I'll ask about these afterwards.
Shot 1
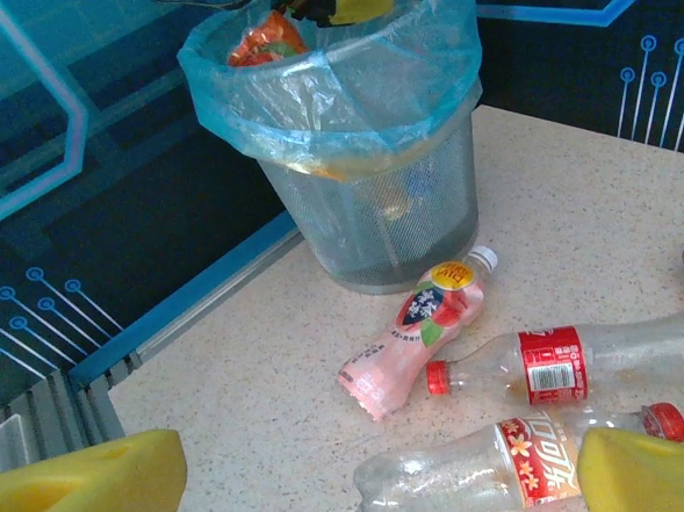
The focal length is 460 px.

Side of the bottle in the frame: right.
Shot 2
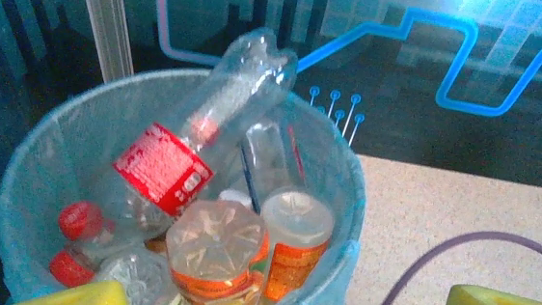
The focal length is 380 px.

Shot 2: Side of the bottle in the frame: left.
